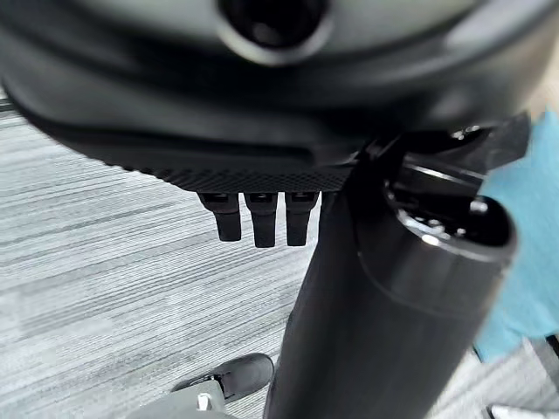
### Can you tell how far the surface at (233, 250) is from the camera?
roughly 616 mm

### Can you tell how far the surface at (459, 241) is from the camera?
roughly 57 mm

### Can you tell how far the surface at (258, 272) is from the camera?
roughly 617 mm

